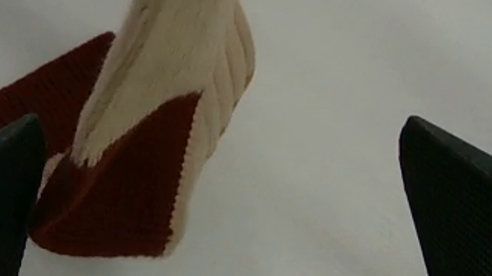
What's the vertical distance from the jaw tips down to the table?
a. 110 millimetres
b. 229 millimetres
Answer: a. 110 millimetres
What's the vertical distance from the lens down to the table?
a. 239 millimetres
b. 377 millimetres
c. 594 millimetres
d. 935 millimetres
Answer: a. 239 millimetres
